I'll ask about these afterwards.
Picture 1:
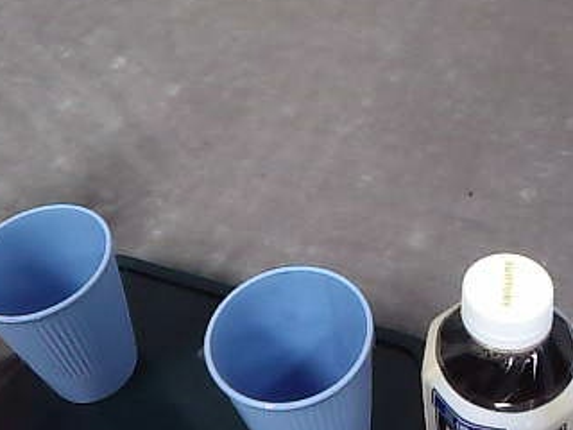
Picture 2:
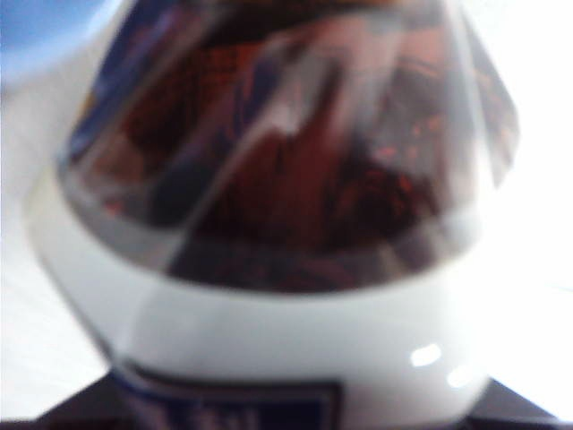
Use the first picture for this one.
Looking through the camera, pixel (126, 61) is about 0.77 meters away.
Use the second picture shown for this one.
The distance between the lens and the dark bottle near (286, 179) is 0.21 meters.
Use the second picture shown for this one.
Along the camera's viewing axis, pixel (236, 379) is 0.13 meters out.
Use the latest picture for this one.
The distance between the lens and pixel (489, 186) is 0.21 meters.
